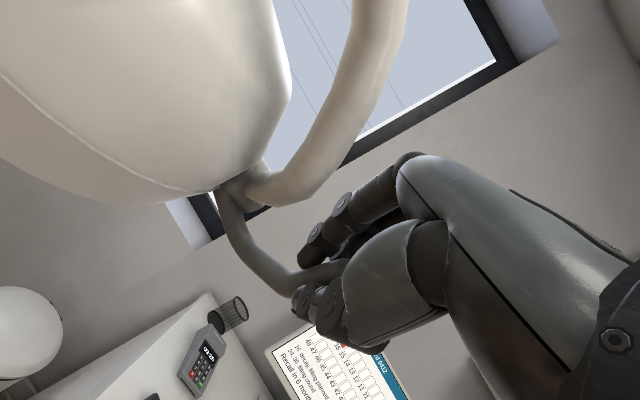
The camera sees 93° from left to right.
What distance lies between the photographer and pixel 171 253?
1.035 metres

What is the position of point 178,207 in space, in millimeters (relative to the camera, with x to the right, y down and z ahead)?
(-517, 27, 1115)

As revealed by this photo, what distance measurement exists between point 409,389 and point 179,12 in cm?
126.3

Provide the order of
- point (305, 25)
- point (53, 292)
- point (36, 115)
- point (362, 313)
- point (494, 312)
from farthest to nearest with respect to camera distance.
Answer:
point (305, 25)
point (53, 292)
point (36, 115)
point (362, 313)
point (494, 312)

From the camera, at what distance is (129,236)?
1029 mm

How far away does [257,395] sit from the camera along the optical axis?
962mm

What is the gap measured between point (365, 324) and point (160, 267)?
110.4 cm

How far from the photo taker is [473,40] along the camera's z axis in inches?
51.35

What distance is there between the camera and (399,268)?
0.278ft

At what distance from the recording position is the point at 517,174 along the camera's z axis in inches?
42.28

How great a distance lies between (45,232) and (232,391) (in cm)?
81.4

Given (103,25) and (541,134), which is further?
(541,134)

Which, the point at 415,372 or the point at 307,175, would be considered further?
the point at 415,372

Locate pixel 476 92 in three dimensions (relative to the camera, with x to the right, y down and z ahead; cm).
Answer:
(54.6, -37.5, 106.4)

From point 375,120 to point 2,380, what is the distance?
4.543ft

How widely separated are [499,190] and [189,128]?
128 mm

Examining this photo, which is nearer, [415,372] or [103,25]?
[103,25]

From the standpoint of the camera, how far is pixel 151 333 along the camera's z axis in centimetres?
89.8

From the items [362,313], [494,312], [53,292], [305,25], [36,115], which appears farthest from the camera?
[305,25]

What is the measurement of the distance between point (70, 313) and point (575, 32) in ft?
6.539

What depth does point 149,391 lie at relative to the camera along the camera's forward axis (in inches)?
23.18

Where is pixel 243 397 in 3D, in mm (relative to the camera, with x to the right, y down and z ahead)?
(-221, 572, 882)

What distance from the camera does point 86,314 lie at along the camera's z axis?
102.8 cm
